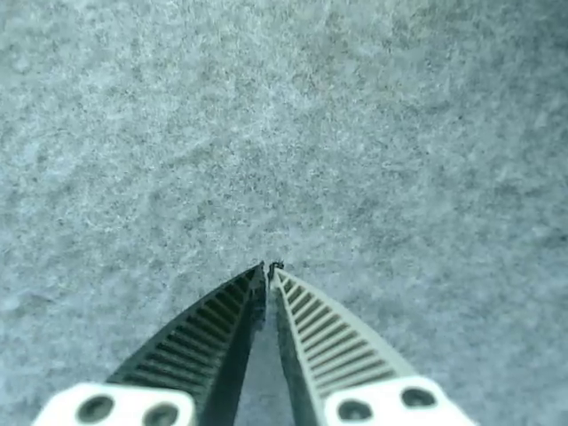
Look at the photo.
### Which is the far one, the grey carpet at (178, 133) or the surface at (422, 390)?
The grey carpet at (178, 133).

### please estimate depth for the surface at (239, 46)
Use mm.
143 mm.

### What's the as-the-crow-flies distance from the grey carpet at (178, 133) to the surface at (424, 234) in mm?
91 mm.

